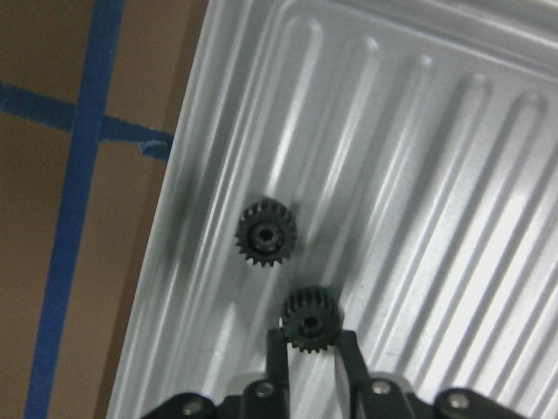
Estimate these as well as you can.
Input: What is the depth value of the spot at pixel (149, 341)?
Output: ~155 mm.
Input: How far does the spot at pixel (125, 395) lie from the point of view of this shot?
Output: ~160 mm.
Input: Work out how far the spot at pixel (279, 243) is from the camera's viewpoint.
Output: ~134 mm.
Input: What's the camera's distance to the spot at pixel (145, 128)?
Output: ~140 mm.
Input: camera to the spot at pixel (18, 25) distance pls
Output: ~134 mm.
